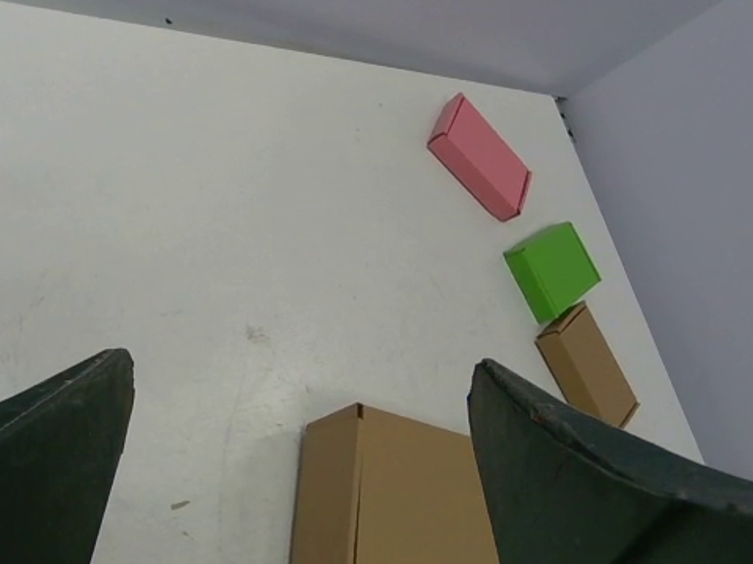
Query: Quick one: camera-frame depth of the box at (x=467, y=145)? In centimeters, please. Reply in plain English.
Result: From where the picture was taken, the box at (x=467, y=145) is about 66.0 centimeters away.
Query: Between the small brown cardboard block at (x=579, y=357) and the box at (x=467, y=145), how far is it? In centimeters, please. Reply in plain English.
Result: distance from the box at (x=467, y=145) to the small brown cardboard block at (x=579, y=357) is roughly 25.4 centimeters
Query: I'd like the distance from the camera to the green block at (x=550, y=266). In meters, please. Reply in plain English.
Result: The green block at (x=550, y=266) lies at roughly 0.682 meters from the camera.
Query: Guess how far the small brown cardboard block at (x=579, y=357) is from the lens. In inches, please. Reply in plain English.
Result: The range from the camera to the small brown cardboard block at (x=579, y=357) is 25.5 inches.
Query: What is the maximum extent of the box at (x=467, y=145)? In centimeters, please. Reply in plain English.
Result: In the real world, the longest dimension of the box at (x=467, y=145) is about 13.4 centimeters.
